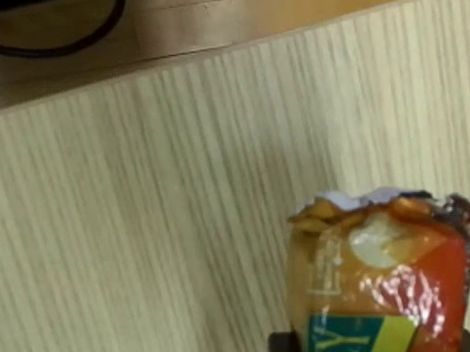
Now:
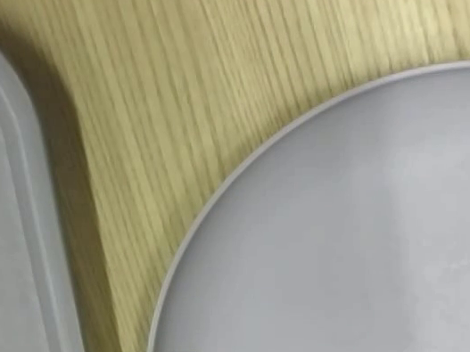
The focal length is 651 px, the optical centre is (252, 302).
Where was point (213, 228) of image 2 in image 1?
out of view
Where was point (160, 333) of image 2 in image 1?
out of view
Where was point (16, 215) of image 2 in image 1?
out of view
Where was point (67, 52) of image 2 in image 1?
out of view
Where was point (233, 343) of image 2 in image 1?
out of view
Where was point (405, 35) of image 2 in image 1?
out of view
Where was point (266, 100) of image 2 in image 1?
out of view
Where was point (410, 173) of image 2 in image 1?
out of view
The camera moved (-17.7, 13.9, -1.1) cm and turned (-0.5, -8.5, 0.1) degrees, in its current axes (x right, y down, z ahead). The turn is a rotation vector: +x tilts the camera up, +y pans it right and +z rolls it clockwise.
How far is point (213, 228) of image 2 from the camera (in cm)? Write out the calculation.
Match in image 1: out of view, so can't triangulate
Depth by eye ≈ 26.1 cm
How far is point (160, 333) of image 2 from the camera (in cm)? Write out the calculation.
Match in image 1: out of view, so can't triangulate
Depth by eye ≈ 27.0 cm
